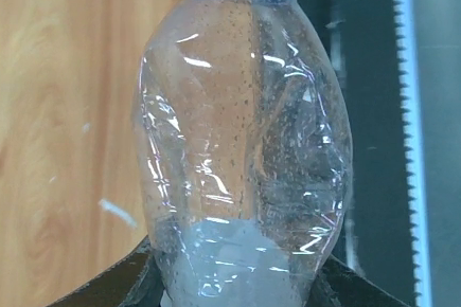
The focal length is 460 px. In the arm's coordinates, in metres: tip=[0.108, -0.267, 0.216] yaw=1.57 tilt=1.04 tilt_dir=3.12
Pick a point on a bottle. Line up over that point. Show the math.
Bottle: pixel (241, 115)
Going straight down, the gripper lands at: (233, 226)
Gap right in the image ≈ -0.002 m
Gap up in the image ≈ 0.019 m
Image right, in the arm's axes = (cos(yaw), sin(yaw)) = (cos(1.57), sin(1.57)) = (0.001, 1.000)
Image up, in the arm's axes = (-sin(yaw), cos(yaw)) = (-1.000, 0.001)
Move = gap right × image right + gap up × image up = -0.002 × (0.001, 1.000) + 0.019 × (-1.000, 0.001) = (-0.019, -0.002) m
Target = tip + move = (0.108, -0.267) + (-0.019, -0.002) = (0.089, -0.269) m
Distance to move = √((-0.019)² + (-0.002)²) = 0.019 m
Lined up before moving (within 0.02 m)? 0.019 < 0.02, so yes
